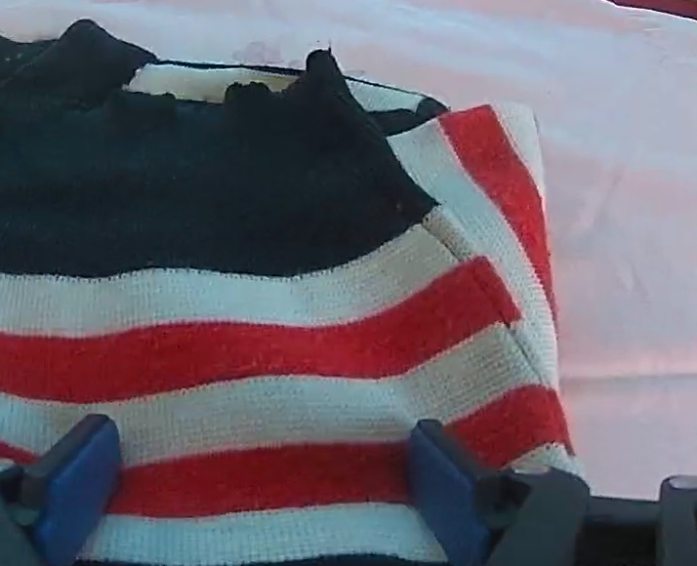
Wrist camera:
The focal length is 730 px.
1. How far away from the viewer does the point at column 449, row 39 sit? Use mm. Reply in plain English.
The depth of the point at column 449, row 39 is 332 mm.
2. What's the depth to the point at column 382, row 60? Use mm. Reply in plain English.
Along the camera's viewing axis, the point at column 382, row 60 is 308 mm out.
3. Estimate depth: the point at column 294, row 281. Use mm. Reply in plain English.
The scene depth at the point at column 294, row 281 is 187 mm.
